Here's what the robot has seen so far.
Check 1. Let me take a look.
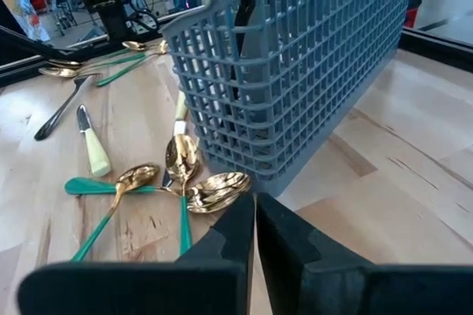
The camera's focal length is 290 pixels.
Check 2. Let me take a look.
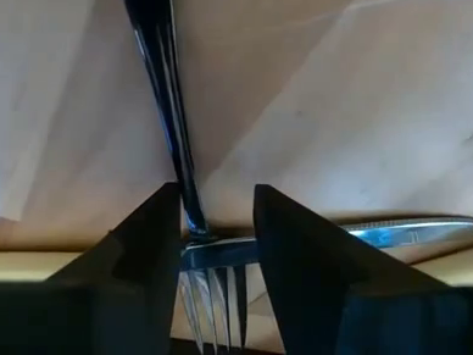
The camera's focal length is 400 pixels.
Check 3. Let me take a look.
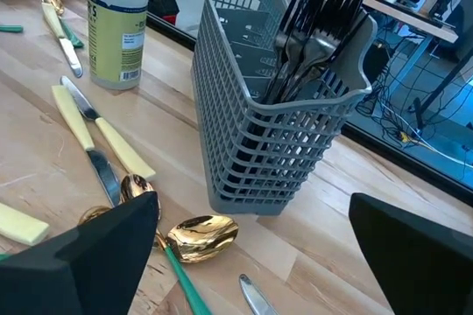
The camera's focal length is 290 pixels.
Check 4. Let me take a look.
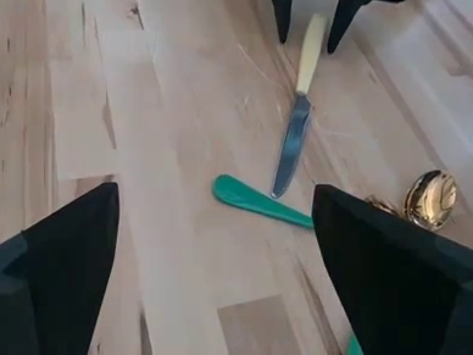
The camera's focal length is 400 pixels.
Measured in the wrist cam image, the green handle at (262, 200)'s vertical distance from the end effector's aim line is 93 mm down.
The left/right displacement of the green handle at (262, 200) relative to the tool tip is 48 mm to the right.
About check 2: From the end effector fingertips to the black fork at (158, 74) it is 43 mm.
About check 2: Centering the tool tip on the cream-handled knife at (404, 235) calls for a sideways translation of 61 mm to the right.
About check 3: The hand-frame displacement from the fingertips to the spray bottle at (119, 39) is 146 mm to the left, 66 mm up and 278 mm forward.
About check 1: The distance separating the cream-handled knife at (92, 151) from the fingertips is 274 mm.
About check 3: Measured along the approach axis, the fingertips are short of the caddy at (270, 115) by 114 mm.
